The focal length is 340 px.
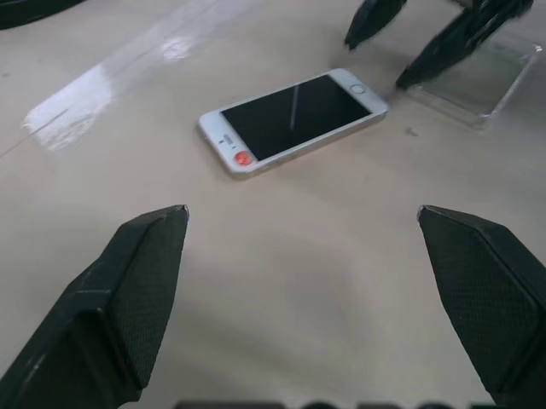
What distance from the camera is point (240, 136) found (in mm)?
201

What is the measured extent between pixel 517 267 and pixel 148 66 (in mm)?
261

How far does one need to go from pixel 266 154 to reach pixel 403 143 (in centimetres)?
8.8

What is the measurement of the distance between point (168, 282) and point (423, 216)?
74 millimetres

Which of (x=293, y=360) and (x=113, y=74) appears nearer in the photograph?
(x=293, y=360)

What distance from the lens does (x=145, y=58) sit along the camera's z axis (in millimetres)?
256

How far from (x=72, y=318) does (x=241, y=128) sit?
0.538ft

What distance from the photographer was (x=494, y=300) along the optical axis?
6.7 cm

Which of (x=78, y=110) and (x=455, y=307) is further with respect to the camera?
(x=78, y=110)

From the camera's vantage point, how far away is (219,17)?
0.296 metres

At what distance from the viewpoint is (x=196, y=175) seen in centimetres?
18.9

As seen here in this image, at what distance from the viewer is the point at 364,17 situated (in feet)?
0.743

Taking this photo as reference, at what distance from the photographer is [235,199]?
18.1cm

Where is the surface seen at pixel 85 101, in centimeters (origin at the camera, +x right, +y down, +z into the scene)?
(-12.5, -7.0, 22.3)

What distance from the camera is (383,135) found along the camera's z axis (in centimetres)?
21.5

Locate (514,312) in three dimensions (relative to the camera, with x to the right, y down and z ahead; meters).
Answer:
(0.045, 0.020, 0.062)

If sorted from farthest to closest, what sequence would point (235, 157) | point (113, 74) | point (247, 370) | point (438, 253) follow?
point (113, 74) > point (235, 157) > point (247, 370) > point (438, 253)

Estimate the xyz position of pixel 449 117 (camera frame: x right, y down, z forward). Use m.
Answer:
(0.120, -0.060, 0.227)

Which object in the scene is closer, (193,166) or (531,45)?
(193,166)

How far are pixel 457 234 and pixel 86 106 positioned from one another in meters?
0.231

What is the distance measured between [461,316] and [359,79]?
0.684ft

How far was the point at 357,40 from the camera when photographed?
9.25 inches

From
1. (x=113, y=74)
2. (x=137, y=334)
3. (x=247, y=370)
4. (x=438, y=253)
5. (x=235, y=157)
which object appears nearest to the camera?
(x=137, y=334)
